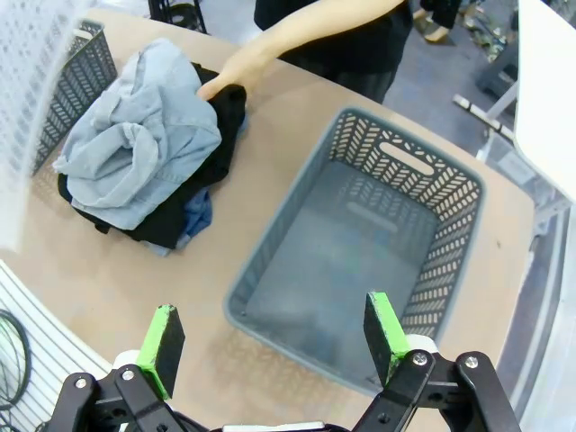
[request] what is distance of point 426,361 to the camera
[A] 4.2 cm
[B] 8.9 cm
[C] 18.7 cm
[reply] B
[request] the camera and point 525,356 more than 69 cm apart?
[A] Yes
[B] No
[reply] A
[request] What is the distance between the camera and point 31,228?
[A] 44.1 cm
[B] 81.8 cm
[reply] A
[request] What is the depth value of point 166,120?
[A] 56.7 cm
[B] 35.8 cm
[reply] B
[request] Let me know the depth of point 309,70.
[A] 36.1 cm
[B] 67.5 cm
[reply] B
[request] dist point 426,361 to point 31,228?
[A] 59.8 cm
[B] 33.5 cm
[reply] A
